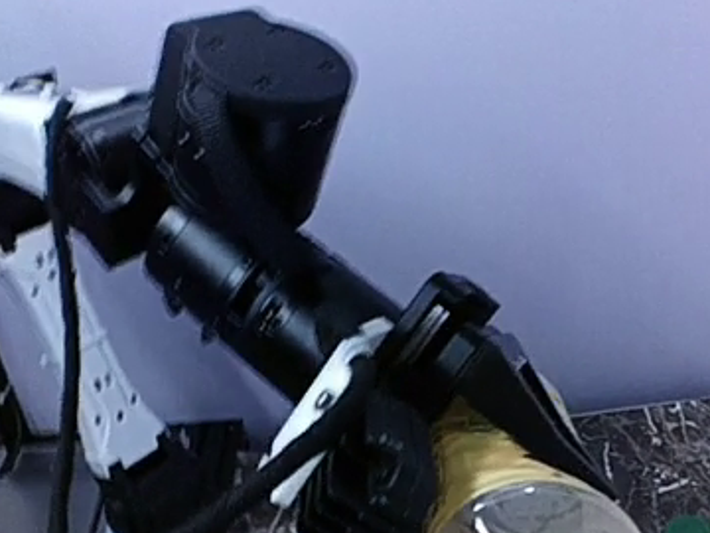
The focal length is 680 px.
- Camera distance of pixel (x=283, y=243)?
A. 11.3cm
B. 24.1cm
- B
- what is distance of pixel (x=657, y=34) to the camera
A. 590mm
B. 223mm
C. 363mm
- A
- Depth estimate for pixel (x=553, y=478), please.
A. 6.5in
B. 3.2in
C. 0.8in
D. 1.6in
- A
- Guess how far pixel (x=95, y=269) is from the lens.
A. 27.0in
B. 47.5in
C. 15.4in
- A
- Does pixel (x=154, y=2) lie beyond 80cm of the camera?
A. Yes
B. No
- B
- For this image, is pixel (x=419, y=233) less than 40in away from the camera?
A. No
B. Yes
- B
